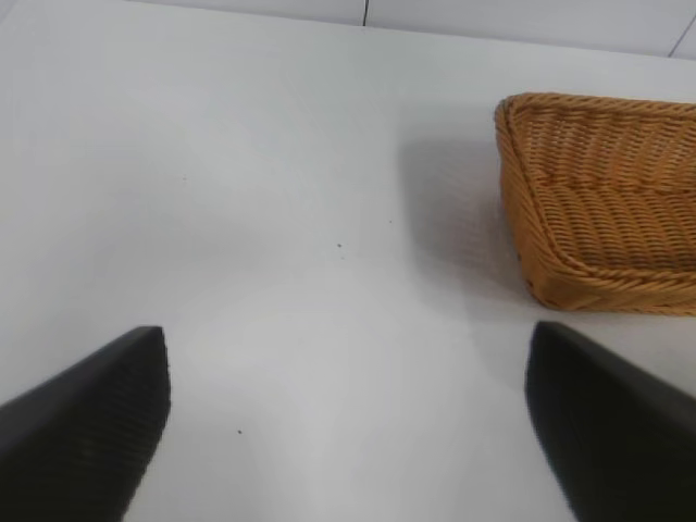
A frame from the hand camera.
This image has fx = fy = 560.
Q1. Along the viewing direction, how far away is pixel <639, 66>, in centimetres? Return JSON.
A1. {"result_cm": 67.9}

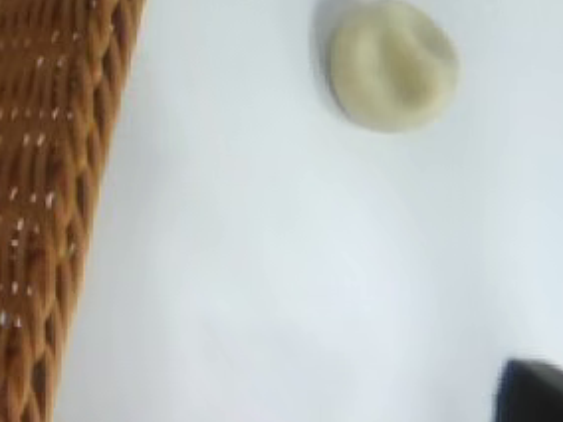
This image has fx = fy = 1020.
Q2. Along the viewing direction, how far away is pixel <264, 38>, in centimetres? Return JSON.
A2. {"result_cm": 43.8}

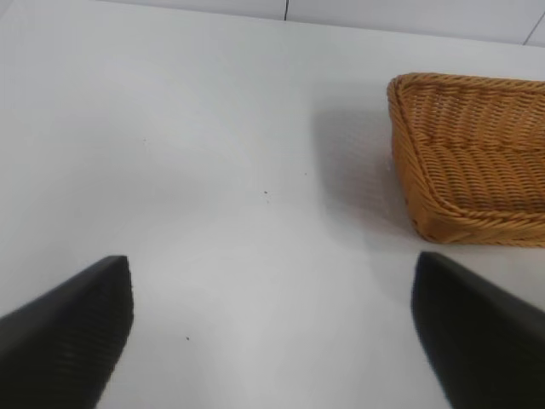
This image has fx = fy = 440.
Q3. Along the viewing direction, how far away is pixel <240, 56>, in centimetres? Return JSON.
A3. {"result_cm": 59.6}

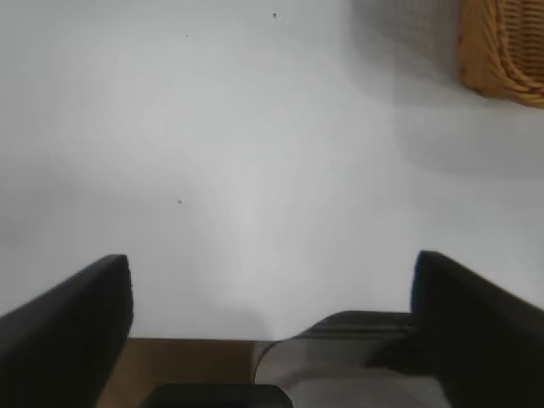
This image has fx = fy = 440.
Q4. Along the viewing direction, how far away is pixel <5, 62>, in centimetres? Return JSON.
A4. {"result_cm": 31.8}

